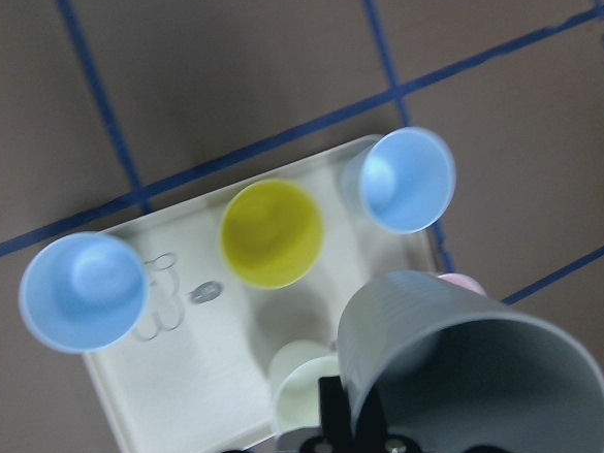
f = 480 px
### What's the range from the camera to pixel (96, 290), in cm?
About 38.6 centimetres from the camera.

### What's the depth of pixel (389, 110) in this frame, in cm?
The depth is 50.5 centimetres.

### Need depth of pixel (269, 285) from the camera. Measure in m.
Somewhere near 0.387 metres.

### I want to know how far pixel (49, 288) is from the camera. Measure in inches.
It's roughly 14.2 inches from the lens.

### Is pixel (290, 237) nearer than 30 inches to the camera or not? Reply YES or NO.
YES

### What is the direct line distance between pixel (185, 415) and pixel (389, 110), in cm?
They're about 35.8 centimetres apart.

